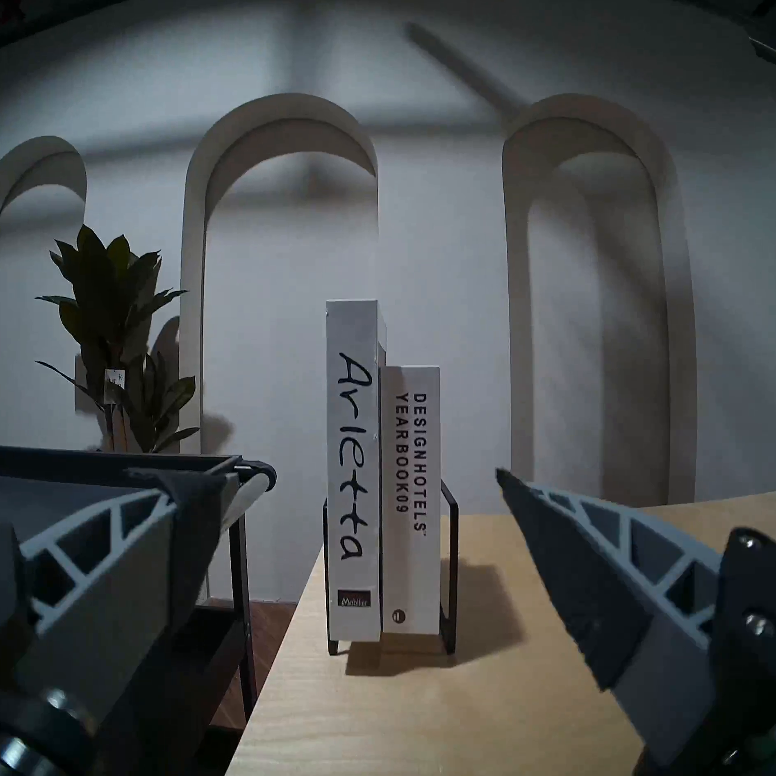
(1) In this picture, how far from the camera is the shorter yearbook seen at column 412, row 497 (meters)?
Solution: approx. 0.310m
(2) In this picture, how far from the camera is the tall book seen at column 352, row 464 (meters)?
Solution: approx. 0.302m
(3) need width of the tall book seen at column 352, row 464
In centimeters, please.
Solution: approx. 4.0cm
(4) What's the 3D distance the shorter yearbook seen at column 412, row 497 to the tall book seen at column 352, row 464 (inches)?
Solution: approx. 2.2in
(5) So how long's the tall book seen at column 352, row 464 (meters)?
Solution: approx. 0.268m
